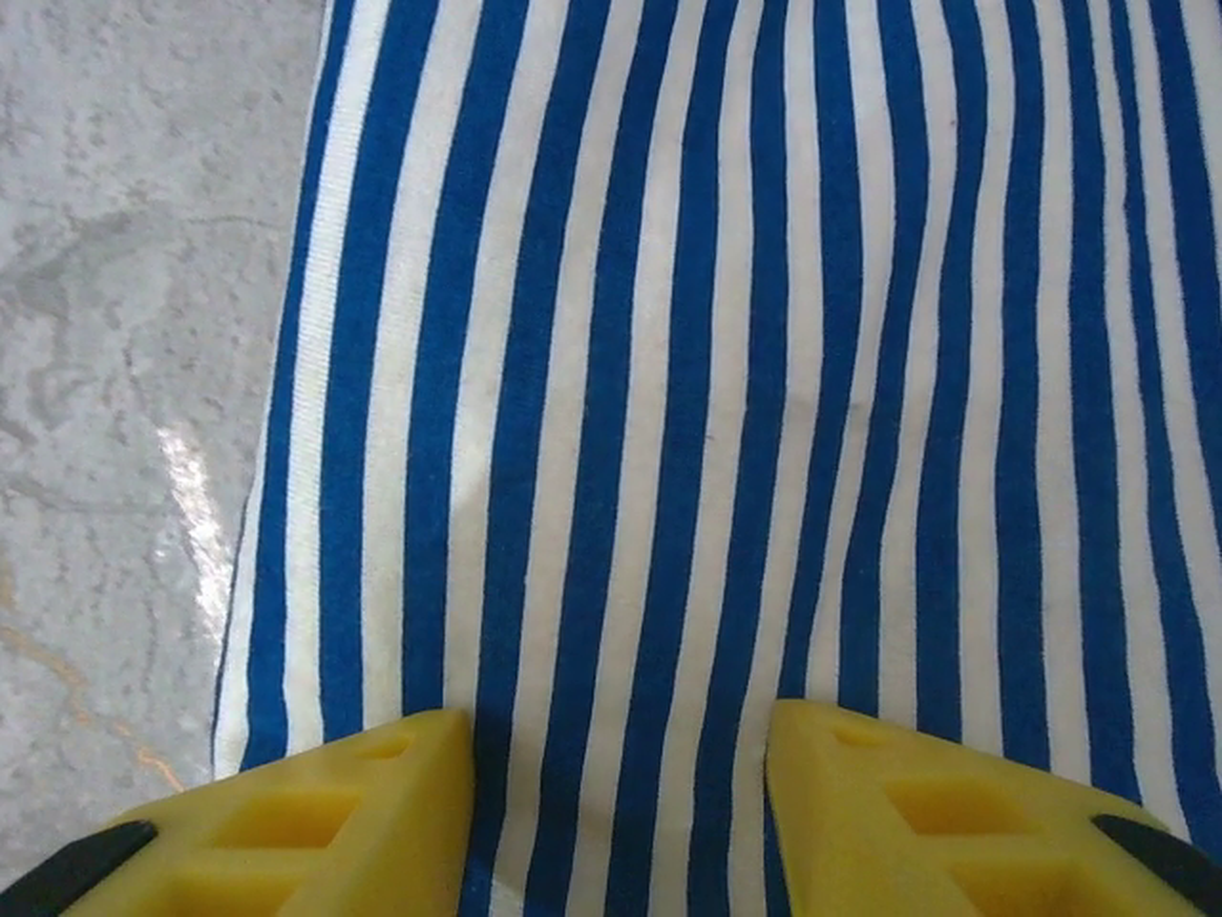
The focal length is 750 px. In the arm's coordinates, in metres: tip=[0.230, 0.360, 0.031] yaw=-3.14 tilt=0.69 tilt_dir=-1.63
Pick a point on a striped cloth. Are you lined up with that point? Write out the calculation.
Striped cloth: at (749, 352)
Going straight down, the gripper lands at: (620, 737)
Gap right in the image ≈ 0.017 m
Gap up in the image ≈ 0.049 m
Image right, in the arm's axes = (cos(yaw), sin(yaw)) = (cos(-3.14), sin(-3.14)) = (-1.000, -0.002)
Image up, in the arm's axes = (-sin(yaw), cos(yaw)) = (0.002, -1.000)
Move = gap right · image right + gap up · image up = 0.017 · (-1.000, -0.002) + 0.049 · (0.002, -1.000) = (-0.017, -0.049) m
New position = tip + move = (0.230, 0.360) + (-0.017, -0.049) = (0.213, 0.311) m
Length of the move = √((-0.017)² + (-0.049)²) = 0.052 m
Lined up (within 0.02 m)? 0.052 ≥ 0.02, so no
